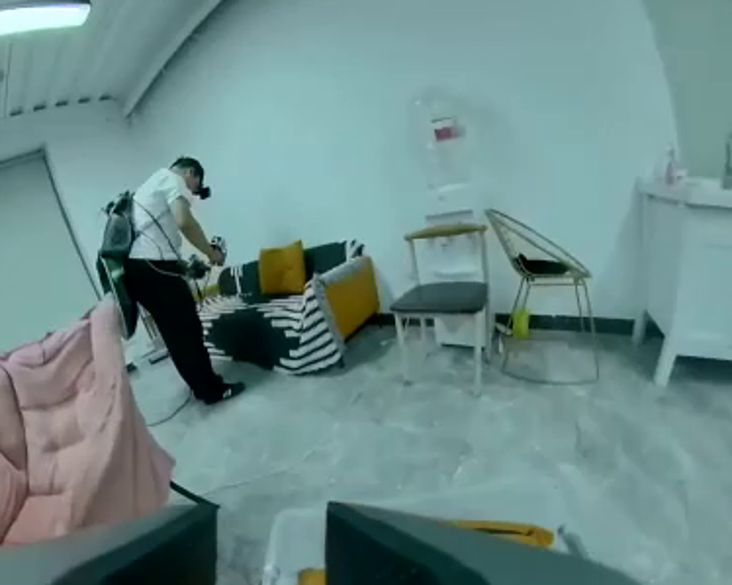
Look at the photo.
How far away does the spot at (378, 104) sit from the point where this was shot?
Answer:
65.7in
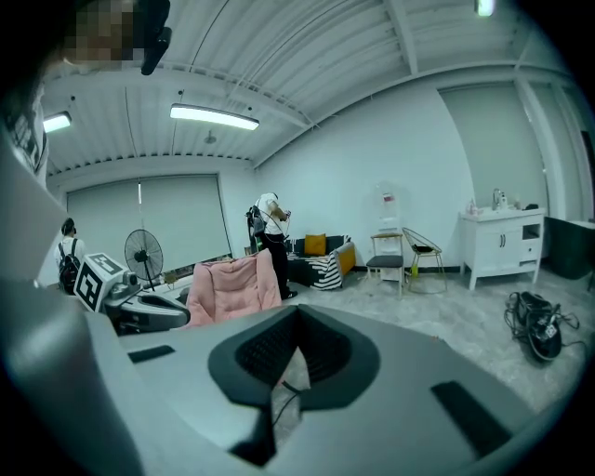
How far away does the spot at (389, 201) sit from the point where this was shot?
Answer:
60.8in
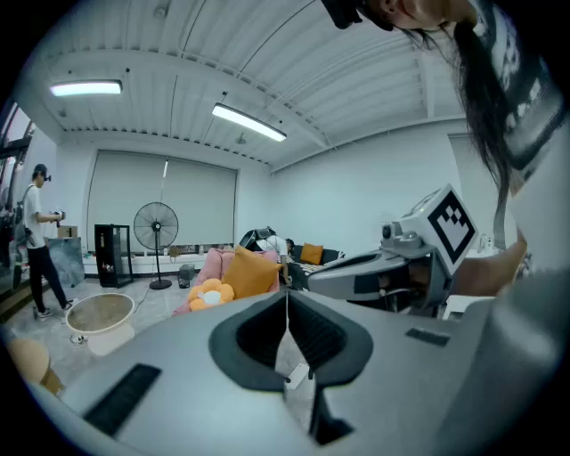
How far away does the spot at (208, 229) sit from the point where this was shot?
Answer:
115.1in
